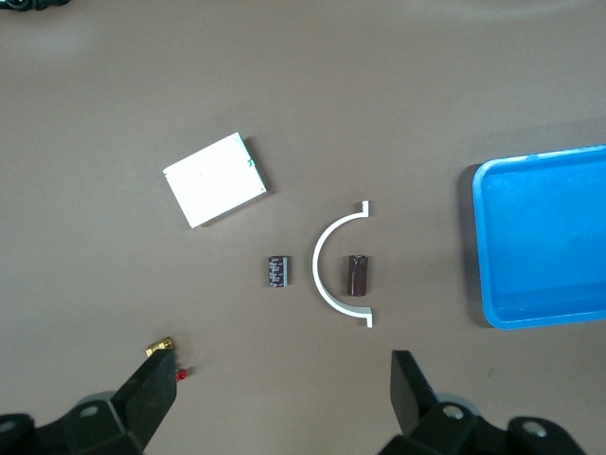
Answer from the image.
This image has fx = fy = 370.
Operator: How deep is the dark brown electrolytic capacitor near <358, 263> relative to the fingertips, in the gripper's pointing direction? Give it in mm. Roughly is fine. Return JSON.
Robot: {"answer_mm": 401}
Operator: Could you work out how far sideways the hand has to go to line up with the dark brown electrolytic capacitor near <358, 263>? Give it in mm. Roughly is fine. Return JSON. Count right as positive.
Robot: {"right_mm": 90}
